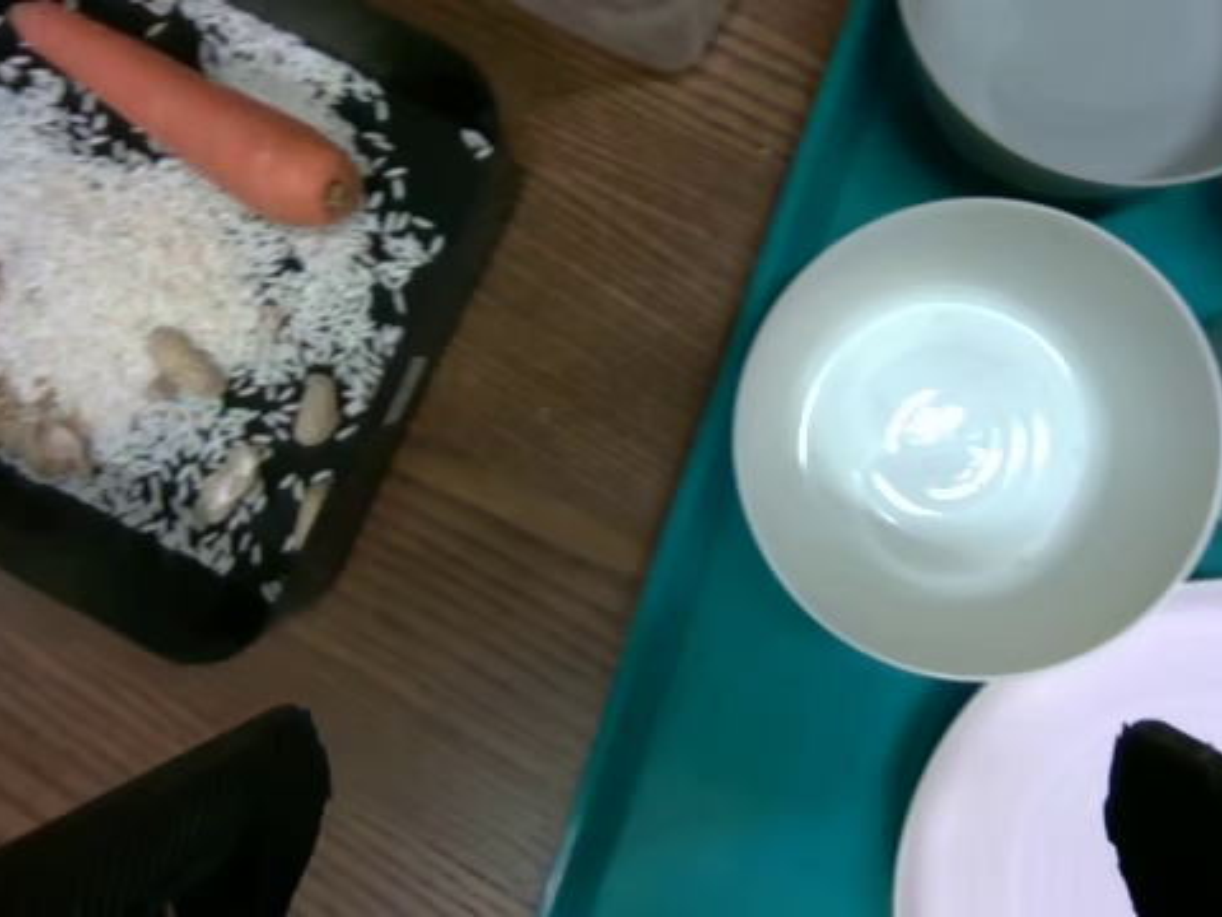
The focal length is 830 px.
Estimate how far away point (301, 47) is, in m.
0.265
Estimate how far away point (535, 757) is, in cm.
26.3
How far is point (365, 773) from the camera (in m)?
0.267
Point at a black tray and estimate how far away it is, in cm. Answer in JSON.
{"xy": [189, 612], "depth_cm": 25.0}
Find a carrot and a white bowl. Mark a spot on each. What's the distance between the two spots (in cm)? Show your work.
Carrot: at (250, 149), depth ~ 23.6 cm
White bowl: at (981, 408), depth ~ 24.2 cm
Gap in the image plane ~ 22.4 cm
Depth gap = 24.2 - 23.6 = 0.6 cm
Total distance = sqrt(gap in the image plane**2 + depth gap**2) = sqrt(22.4**2 + 0.6**2) = 22.4 cm
